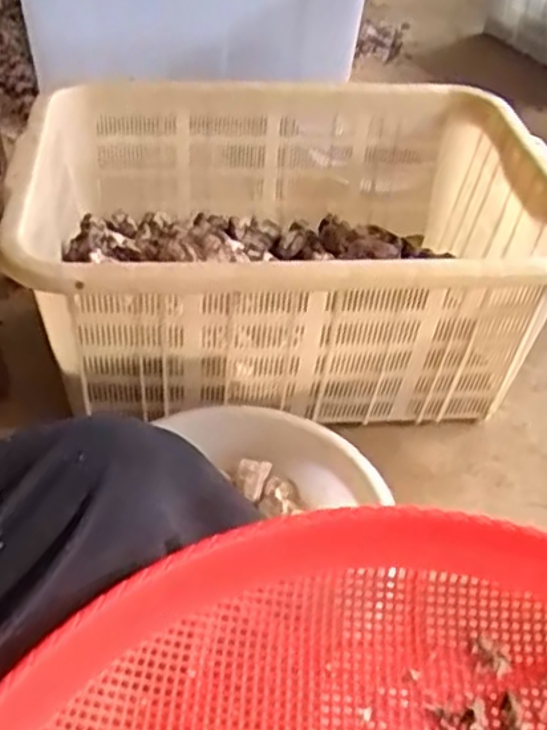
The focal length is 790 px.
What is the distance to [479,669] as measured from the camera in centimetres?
47.7

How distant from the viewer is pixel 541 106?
1.68 metres

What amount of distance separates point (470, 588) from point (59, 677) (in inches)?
9.85

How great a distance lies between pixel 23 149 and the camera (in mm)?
906

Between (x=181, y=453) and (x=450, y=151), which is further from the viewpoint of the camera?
(x=450, y=151)

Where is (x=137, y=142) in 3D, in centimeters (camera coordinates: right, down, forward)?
(-18.8, -30.8, 108.2)

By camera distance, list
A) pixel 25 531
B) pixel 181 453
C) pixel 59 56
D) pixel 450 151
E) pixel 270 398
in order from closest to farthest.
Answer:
pixel 25 531 → pixel 181 453 → pixel 270 398 → pixel 450 151 → pixel 59 56

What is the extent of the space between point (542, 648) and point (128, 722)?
248 millimetres

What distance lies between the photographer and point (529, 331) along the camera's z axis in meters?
0.88

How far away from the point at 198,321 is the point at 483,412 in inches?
15.80

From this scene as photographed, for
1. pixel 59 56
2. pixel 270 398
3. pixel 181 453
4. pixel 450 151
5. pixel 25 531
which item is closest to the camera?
pixel 25 531

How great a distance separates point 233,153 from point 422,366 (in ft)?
1.43

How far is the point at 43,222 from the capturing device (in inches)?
38.31

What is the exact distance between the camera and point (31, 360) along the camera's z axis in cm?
114.2

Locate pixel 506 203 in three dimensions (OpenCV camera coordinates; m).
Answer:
(0.297, -0.206, 1.003)

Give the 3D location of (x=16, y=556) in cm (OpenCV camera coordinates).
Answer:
(-13.4, 10.0, 41.6)

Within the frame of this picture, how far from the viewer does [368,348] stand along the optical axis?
876 millimetres

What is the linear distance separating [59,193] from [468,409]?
1.989 feet

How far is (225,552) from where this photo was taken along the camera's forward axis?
463 millimetres

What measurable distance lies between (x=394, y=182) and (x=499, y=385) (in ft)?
1.28

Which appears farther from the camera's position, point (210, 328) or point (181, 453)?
point (210, 328)

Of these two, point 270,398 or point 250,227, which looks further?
point 250,227

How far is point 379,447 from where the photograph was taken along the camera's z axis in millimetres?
1008
